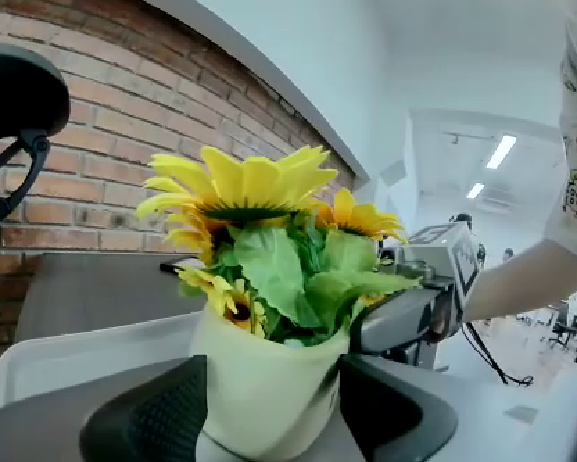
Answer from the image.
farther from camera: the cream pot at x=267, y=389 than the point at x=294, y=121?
No

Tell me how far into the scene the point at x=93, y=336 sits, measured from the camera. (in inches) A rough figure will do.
5 in

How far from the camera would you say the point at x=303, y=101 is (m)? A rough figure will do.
0.78 m

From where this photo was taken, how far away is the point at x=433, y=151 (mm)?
3394 mm

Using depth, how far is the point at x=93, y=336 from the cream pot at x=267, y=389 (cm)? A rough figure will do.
16 cm

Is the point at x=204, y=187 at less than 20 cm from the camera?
Yes

